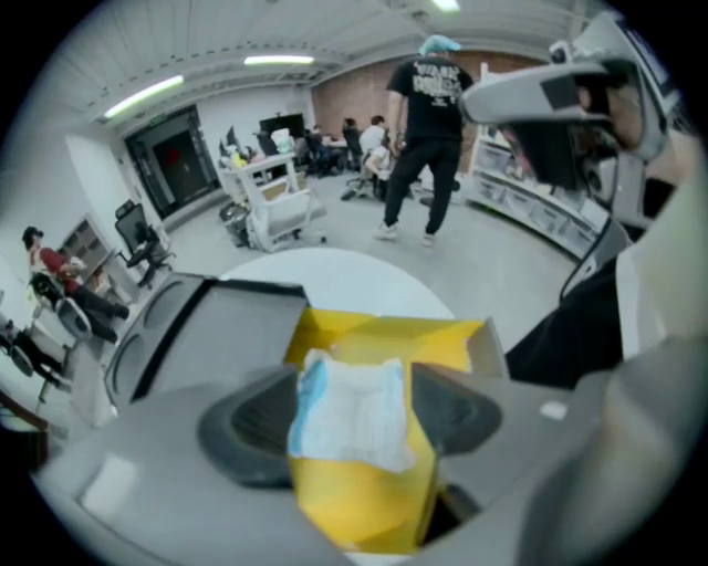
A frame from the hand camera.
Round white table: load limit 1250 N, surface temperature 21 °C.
how far away is the spot at (x=418, y=238) from the camera in this shot
In centimeters, please. Round it.

153 cm

So how far is the spot at (x=500, y=271) from the open box at (x=376, y=333)? In centimeters, please. Round it.

161 cm

For the spot at (x=406, y=284) and the spot at (x=415, y=329), whose distance to the camera is larger?

The spot at (x=406, y=284)

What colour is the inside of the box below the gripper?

Yellow

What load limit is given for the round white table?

1250 N

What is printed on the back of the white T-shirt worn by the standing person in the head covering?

The T-shirt is black, with pale lettering.

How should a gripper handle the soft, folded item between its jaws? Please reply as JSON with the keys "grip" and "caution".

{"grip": "Pinch it gently across its middle with light pressure", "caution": "Lift slowly so it doesn't unfold or catch on the sides of the box"}

